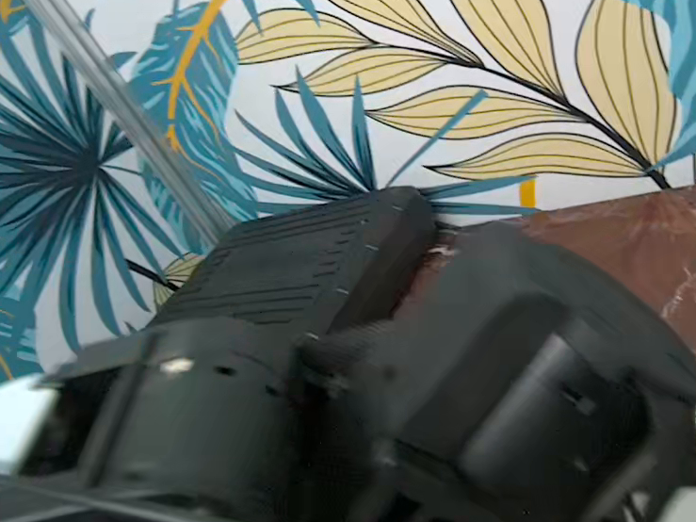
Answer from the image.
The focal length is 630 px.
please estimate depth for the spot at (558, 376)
About 14.8cm.
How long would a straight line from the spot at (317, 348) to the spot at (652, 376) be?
About 10.9cm.
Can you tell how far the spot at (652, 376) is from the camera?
About 14.3cm.
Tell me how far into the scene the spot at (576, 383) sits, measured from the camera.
About 14.7cm.
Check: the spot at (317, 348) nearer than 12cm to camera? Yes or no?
No.
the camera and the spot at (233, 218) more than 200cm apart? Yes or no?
No.
